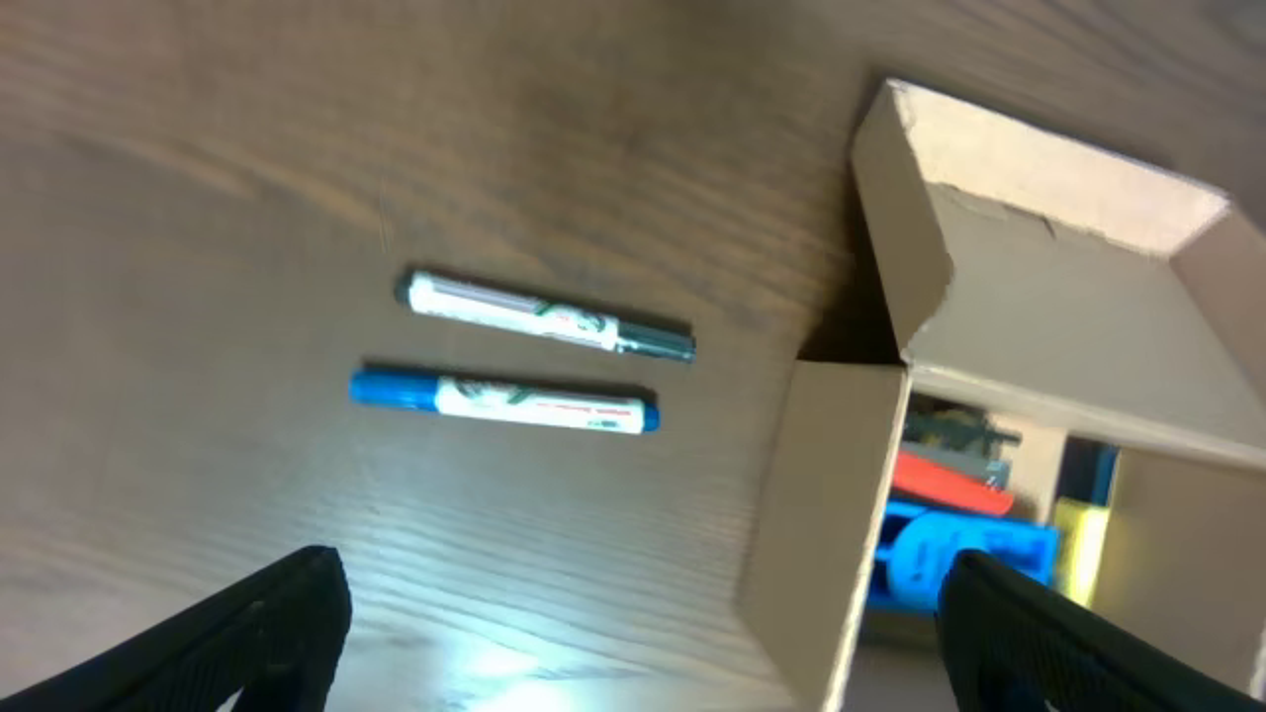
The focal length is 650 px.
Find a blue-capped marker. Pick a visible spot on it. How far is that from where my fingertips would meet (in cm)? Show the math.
Where the fingertips would meet: at (630, 584), depth ~ 9.5 cm
Blue-capped marker: at (392, 388), depth ~ 28.3 cm
Forward = object depth - fingertip depth = 28.3 - 9.5 = 18.8 cm
Right of the fingertips ~ -10.7 cm
Down from the fingertips ~ -2.0 cm
Distance = sqrt(forward**2 + right**2 + down**2) = sqrt(18.8**2 + (-10.7)**2 + (-2.0)**2) = 21.7 cm
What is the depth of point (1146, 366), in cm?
27.4
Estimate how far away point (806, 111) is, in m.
0.321
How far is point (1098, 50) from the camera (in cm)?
34.8
